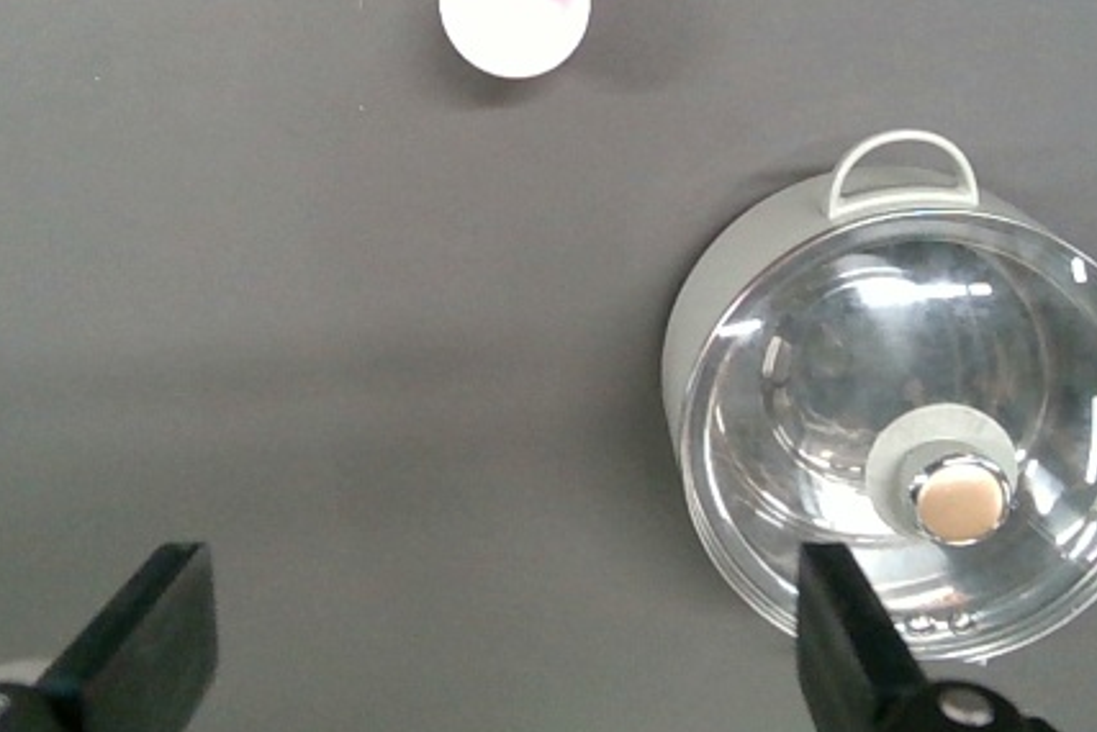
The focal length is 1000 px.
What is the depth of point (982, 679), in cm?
65.1
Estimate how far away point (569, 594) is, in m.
0.66
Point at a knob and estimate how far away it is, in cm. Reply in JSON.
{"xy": [962, 504], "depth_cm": 43.3}
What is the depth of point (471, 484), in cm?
64.2
